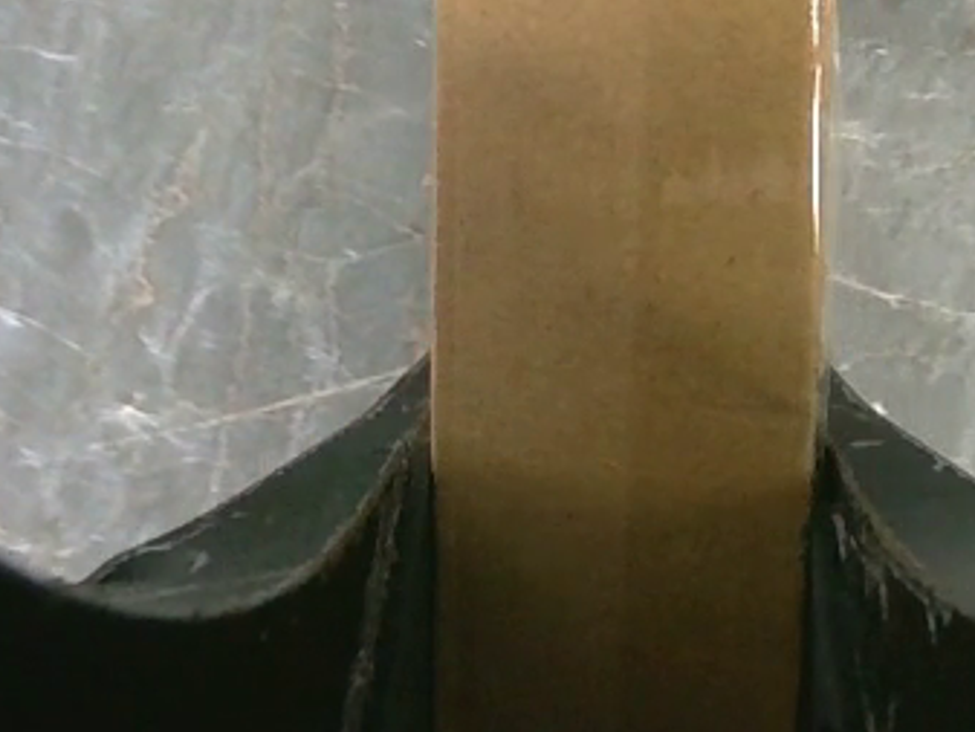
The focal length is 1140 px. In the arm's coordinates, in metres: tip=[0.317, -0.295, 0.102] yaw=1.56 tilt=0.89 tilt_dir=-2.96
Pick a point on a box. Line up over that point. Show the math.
Box: pixel (623, 30)
Where the gripper would land: (724, 298)
Gap right in the picture ≈ 0.015 m (measured in the arm's xy plane; from this camera angle, the point appears left of the landing spot)
Gap up in the picture ≈ 0.033 m
Picture right, in the arm's axes = (cos(yaw), sin(yaw)) = (cos(1.56), sin(1.56)) = (0.011, 1.000)
Picture up, in the arm's axes = (-sin(yaw), cos(yaw)) = (-1.000, 0.011)
Move = gap right · picture right + gap up · picture up = 0.015 · (0.011, 1.000) + 0.033 · (-1.000, 0.011) = (-0.033, 0.015) m
Goal = tip + move = (0.317, -0.295) + (-0.033, 0.015) = (0.284, -0.280) m
Distance to move = √((-0.033)² + 0.015²) = 0.036 m
Lined up to begin with (within 0.02 m)? 0.036 ≥ 0.02, so no
